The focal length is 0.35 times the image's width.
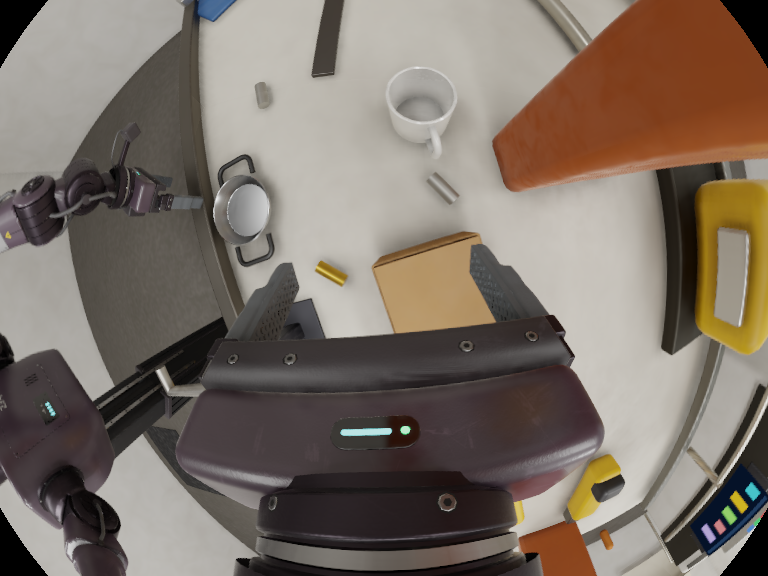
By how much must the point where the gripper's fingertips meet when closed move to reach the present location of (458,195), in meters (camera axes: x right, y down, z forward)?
(0.110, -0.121, 0.199)

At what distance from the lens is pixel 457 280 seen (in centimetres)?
31.4

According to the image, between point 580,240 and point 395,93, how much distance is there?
382mm

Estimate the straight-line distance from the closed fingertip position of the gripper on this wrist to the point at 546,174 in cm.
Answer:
22.5

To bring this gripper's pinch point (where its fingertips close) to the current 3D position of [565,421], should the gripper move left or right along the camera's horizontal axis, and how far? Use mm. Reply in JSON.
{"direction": "right", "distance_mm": 42}

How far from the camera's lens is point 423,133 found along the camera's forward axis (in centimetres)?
31.4

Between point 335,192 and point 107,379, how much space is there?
395.7 centimetres

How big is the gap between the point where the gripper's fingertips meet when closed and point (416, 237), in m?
0.251

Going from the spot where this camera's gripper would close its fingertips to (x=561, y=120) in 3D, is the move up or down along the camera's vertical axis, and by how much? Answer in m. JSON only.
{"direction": "up", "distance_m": 0.137}

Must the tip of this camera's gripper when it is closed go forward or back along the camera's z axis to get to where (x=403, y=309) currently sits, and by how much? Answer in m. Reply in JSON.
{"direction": "forward", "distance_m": 0.165}

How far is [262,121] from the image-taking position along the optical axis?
374 mm

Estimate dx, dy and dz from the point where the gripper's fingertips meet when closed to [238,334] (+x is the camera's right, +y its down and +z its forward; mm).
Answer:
(-62, 33, -61)

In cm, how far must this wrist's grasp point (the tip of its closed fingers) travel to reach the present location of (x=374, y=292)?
26.4

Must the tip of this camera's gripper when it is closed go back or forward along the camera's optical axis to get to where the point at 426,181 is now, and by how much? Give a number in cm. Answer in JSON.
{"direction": "forward", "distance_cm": 20.3}

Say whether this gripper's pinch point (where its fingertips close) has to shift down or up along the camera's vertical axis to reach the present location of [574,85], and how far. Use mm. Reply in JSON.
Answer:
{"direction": "up", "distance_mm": 146}

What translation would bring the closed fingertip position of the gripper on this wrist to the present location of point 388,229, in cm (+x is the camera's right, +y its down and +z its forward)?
(0.8, -7.6, 23.8)

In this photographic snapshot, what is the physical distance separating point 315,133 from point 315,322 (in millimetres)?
317

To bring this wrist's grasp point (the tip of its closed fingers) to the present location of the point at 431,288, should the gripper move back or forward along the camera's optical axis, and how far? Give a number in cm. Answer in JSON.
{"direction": "forward", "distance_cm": 15.6}

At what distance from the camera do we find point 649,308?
37.7 cm

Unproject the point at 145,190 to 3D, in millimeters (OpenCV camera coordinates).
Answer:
(-346, -142, 259)
